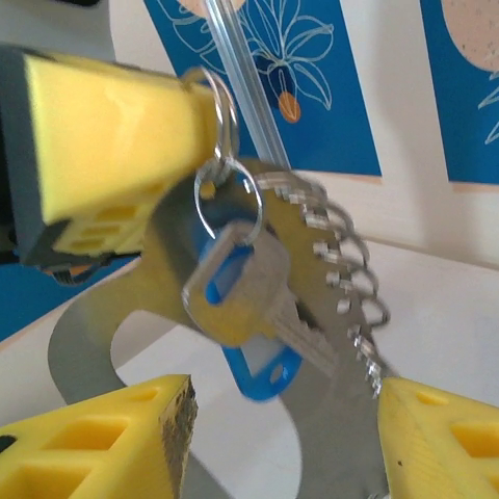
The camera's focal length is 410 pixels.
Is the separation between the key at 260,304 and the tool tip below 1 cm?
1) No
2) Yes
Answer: 1
